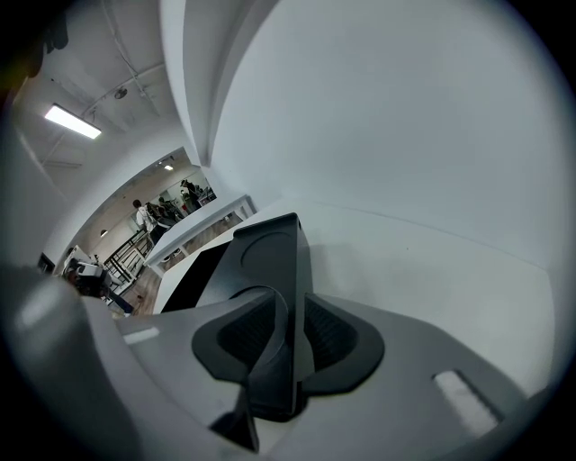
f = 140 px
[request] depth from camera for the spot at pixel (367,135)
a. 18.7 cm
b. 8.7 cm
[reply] a.
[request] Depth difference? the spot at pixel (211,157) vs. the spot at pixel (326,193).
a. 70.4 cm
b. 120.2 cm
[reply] b.
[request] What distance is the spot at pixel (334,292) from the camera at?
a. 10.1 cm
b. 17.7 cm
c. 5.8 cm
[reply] b.
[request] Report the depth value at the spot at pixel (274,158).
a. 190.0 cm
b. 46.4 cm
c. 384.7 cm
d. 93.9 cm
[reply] b.
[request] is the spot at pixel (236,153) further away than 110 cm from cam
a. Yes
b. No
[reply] b.
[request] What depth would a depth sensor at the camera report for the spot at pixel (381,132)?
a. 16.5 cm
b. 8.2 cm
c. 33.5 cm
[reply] a.
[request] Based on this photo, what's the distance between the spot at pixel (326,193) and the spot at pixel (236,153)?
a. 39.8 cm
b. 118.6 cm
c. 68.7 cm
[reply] c.
